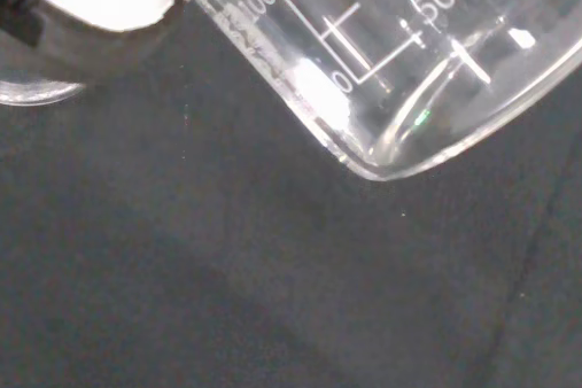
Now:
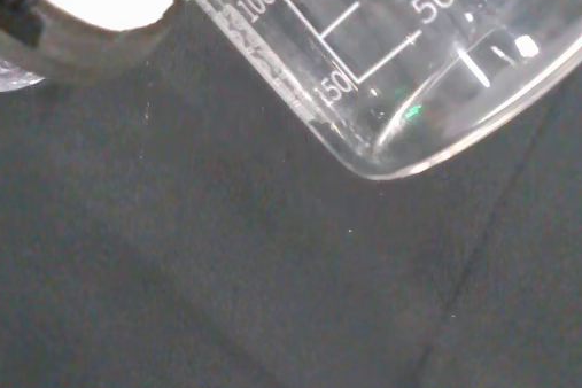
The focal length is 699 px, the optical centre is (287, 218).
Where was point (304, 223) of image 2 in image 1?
[354, 210]
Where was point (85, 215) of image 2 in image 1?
[133, 217]
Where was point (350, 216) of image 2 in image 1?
[402, 200]
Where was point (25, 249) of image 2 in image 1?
[78, 254]
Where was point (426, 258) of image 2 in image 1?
[487, 237]
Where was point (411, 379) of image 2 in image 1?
[484, 363]
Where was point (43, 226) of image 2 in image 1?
[93, 231]
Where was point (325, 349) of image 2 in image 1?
[388, 336]
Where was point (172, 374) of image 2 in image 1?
[233, 370]
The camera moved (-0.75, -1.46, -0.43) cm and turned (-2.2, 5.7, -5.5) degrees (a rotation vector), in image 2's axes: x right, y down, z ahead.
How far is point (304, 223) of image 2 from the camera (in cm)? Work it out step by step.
In image 1: (354, 210)
Lens distortion: small
Corrected for the turn = (354, 210) rotated by (2.2, -5.7, 5.5) degrees = (286, 186)
Shift in y = 186 - 223 = -37 px
Pixels from centre = 186 - 218 = -32 px
Depth = (focal length * move down - pixels from centre * move ahead) / shift = (699 * (-1.46) - (-32) * (-0.43)) / (-37) = (-1020.54 - 13.76) / (-37) = -1034.3 / (-37) = 28.0 cm
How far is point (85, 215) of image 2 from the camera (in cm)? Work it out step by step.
In image 1: (133, 217)
Lens distortion: small
Corrected for the turn = (133, 217) rotated by (2.2, -5.7, 5.5) degrees = (60, 171)
Shift in y = 171 - 215 = -44 px
Pixels from centre = 171 - 218 = -47 px
Depth = (focal length * move down - pixels from centre * move ahead) / shift = (699 * (-1.46) - (-47) * (-0.43)) / (-44) = (-1020.54 - 20.21) / (-44) = -1040.75 / (-44) = 23.7 cm
